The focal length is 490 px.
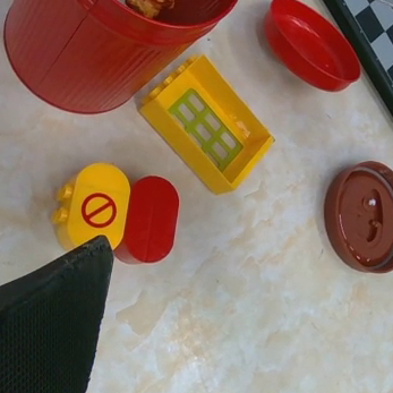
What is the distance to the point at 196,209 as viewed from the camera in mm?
413

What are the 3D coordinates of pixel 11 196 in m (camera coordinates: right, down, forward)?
(-0.123, 0.000, 0.348)

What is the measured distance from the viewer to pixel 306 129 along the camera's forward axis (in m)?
0.485

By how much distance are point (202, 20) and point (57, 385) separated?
0.251 m

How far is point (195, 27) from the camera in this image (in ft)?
0.846

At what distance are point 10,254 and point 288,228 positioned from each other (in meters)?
0.237

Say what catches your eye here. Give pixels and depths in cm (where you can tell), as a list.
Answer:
- yellow window block (207, 124)
- red block (150, 219): 35.8 cm
- tall red cup (101, 35): 26.5 cm

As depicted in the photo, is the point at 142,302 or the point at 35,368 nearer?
the point at 35,368

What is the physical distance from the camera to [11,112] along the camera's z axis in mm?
356

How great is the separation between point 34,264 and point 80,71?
0.135 metres

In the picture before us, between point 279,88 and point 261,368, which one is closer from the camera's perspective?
point 261,368

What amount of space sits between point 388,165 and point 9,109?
39.2 cm

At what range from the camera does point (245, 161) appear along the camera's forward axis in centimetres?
41.4

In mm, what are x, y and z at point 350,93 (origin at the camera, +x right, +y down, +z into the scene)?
(171, -115, 524)

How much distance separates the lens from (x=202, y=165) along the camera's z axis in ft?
1.318

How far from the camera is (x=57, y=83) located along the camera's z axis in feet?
1.102

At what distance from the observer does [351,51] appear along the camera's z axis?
1.597ft

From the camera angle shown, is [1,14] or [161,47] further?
[1,14]
